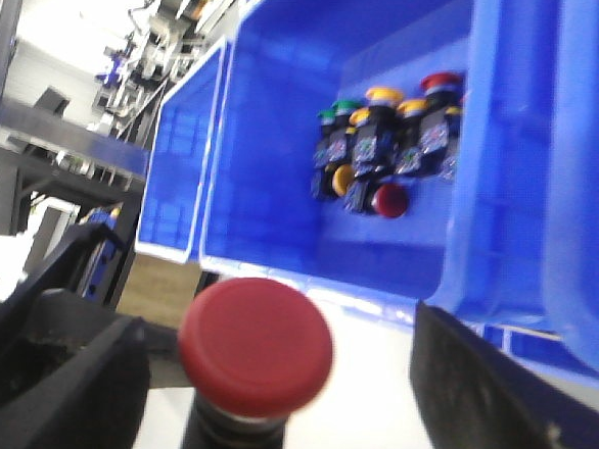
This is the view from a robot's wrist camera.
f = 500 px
- Is the blue crate at (x=572, y=229) within a radius of 3.9 inches around the gripper fingertips?
- no
- How far is the red button at (x=255, y=340) from where the fingertips are? Tell me briefly.
- Looks like 0.3 inches.
